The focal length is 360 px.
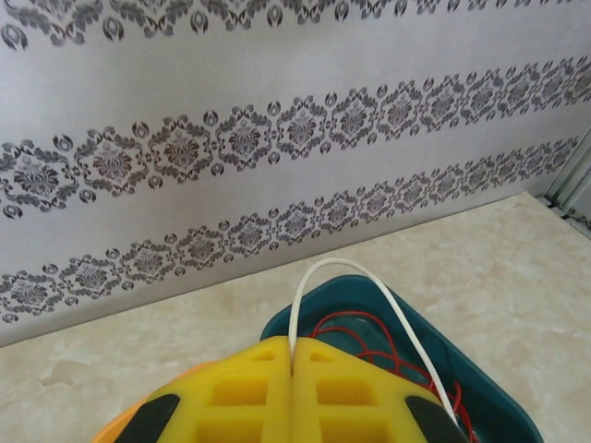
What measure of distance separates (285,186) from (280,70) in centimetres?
13.2

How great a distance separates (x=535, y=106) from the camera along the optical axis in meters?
0.485

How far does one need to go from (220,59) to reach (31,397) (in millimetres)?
380

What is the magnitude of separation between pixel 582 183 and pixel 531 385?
16.22 inches

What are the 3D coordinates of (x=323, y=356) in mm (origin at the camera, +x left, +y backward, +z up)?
(-8, -81, -30)

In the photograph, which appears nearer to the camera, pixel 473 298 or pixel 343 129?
pixel 343 129

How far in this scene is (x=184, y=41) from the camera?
27.2 cm

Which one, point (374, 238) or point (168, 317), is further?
point (374, 238)

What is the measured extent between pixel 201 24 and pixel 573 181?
66.4 centimetres

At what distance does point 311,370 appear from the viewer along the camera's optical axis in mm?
73

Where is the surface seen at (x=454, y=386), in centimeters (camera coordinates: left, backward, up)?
(-16.6, -36.1, -16.2)

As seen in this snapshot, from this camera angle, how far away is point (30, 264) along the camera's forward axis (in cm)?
34.8

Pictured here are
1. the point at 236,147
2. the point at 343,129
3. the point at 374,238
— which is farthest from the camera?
the point at 374,238

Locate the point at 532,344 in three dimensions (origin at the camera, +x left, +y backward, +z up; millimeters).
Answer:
(-290, -428, -143)

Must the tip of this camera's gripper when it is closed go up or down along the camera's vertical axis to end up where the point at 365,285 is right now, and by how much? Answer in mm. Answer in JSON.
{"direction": "down", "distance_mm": 35}

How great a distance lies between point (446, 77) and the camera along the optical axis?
1.290ft

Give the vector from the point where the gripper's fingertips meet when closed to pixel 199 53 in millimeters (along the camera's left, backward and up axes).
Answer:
(71, -188, 168)

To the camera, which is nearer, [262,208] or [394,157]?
[262,208]

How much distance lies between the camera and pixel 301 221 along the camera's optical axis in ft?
1.511

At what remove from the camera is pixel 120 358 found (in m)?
0.398

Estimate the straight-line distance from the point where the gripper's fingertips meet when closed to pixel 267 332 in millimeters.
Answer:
272

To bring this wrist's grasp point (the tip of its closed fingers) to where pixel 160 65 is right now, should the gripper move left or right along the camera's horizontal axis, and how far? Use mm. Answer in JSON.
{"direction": "left", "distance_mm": 100}

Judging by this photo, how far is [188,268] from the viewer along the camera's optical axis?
0.437 meters

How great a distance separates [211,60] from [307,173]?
16.3cm

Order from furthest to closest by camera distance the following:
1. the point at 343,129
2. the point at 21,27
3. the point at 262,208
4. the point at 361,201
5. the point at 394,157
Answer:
the point at 361,201 → the point at 394,157 → the point at 262,208 → the point at 343,129 → the point at 21,27

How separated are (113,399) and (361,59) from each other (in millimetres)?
417

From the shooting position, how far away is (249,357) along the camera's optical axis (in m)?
0.079
